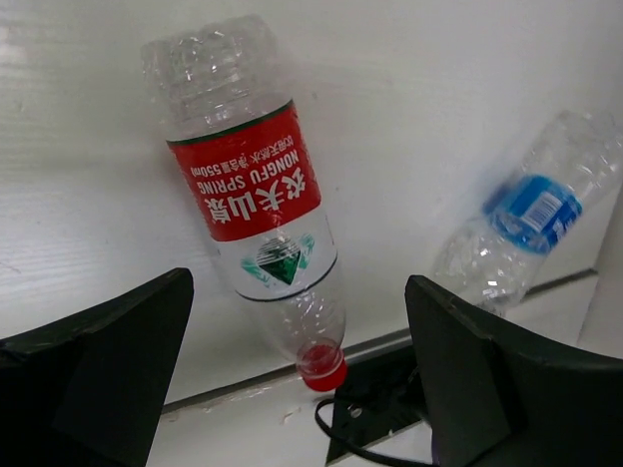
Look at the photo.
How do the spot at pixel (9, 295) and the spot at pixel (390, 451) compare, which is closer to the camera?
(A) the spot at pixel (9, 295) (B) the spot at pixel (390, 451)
(A) the spot at pixel (9, 295)
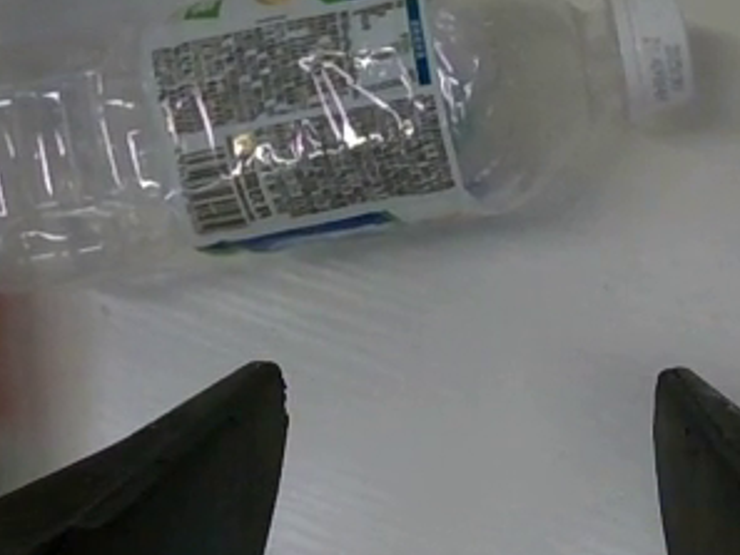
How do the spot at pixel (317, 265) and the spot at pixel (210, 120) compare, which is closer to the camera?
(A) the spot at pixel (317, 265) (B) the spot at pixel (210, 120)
(B) the spot at pixel (210, 120)
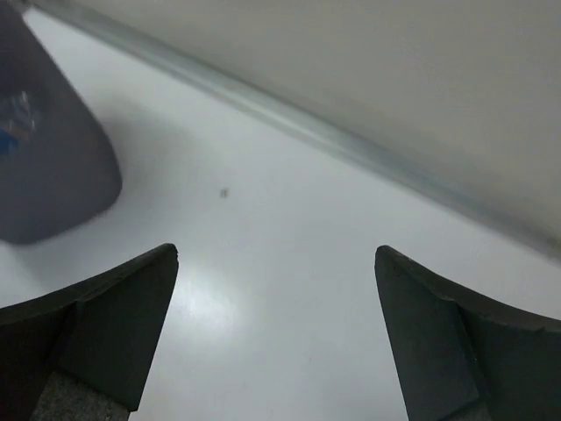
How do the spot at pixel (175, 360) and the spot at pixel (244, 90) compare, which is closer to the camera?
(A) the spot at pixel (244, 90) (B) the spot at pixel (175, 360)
(B) the spot at pixel (175, 360)
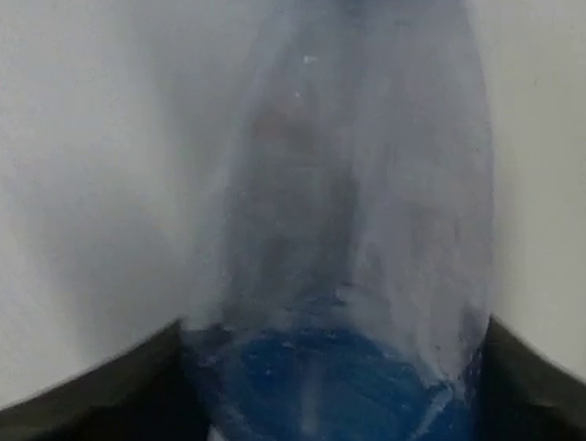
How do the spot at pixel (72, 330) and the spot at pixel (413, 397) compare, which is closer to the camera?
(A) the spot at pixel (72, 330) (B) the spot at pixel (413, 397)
(B) the spot at pixel (413, 397)
